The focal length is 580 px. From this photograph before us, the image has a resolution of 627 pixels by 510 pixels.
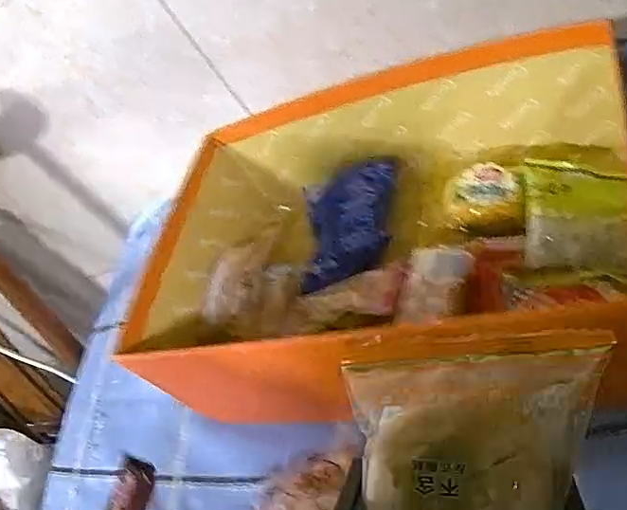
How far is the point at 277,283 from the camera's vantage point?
42.3 cm

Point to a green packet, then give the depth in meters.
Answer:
[573, 213], 0.326 meters

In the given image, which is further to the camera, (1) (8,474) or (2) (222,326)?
(1) (8,474)

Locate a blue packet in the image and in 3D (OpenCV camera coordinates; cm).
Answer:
(350, 223), at (2.8, -2.4, 43.4)

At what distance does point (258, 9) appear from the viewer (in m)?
0.451

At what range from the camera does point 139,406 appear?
1.671ft

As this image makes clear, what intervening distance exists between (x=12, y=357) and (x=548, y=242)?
74.0cm

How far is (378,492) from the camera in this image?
0.094 m

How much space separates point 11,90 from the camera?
22.85 inches

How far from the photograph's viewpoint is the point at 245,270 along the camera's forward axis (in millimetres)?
427

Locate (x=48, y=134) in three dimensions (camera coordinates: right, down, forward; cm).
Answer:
(-31.8, -14.5, 62.8)

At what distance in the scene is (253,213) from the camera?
508 mm

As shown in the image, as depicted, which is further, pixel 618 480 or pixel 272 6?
pixel 272 6

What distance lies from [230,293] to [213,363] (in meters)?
0.096

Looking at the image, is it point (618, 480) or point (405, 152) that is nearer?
point (618, 480)

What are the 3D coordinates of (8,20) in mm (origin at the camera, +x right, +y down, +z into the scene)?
(-321, -238, 499)

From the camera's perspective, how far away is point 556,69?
0.346 meters

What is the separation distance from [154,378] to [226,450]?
0.279 ft

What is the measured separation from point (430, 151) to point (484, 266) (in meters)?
0.129

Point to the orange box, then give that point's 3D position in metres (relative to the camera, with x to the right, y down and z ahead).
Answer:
[289,370], at (-0.014, 0.062, 0.315)
